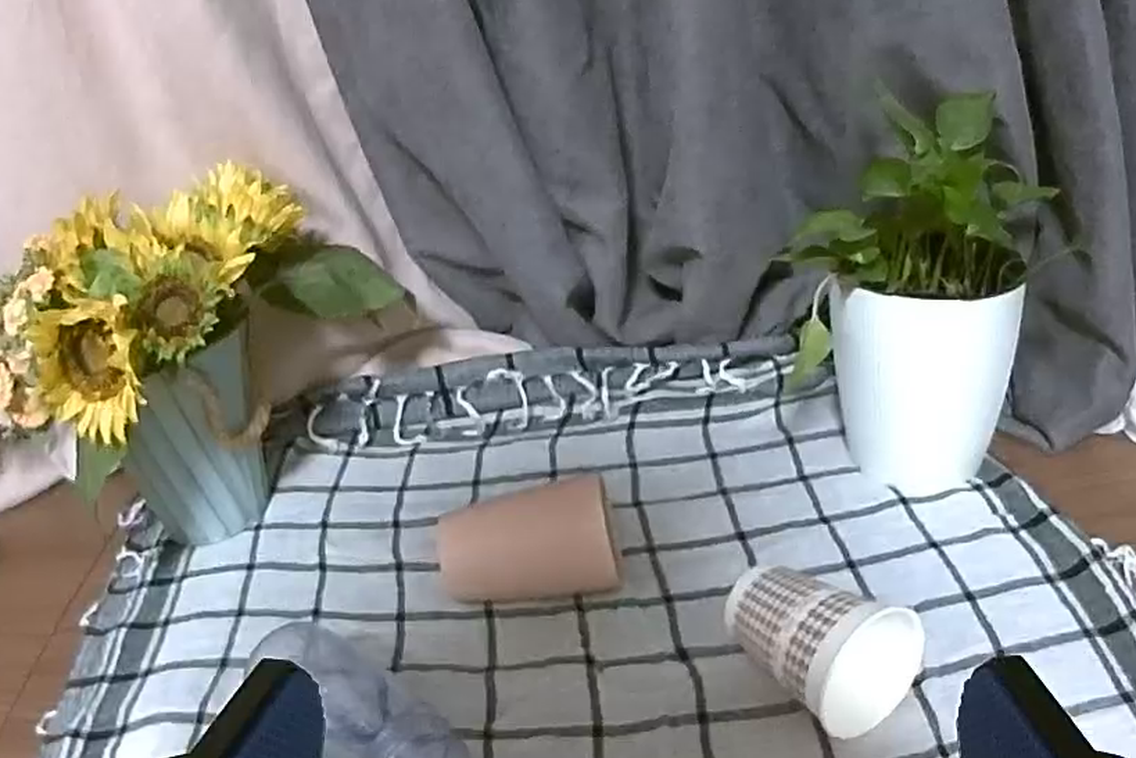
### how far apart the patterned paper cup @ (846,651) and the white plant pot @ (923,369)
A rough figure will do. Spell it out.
Twenty-three centimetres.

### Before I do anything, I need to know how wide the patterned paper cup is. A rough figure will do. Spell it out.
Six centimetres.

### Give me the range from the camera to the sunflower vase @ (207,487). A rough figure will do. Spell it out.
Sixty centimetres.

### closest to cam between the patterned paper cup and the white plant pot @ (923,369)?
The patterned paper cup.

